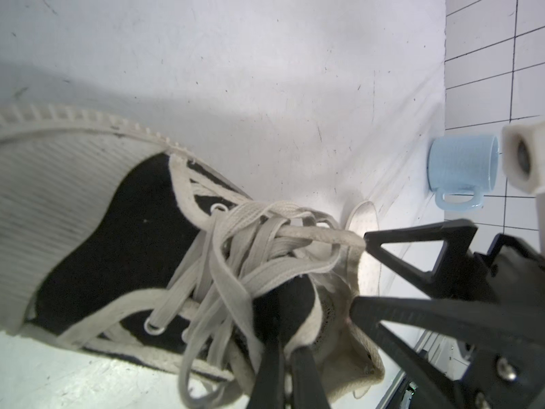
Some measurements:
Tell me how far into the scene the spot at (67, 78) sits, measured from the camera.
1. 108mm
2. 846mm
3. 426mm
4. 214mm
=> 1
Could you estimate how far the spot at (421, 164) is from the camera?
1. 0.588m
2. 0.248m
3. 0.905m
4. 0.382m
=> 4
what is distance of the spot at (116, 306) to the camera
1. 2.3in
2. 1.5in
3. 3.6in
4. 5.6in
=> 3
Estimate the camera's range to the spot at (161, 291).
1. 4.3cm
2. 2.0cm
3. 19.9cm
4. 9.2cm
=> 4
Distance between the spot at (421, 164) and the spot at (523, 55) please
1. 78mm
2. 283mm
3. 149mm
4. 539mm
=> 2
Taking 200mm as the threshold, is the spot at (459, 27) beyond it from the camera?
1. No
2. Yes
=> 2
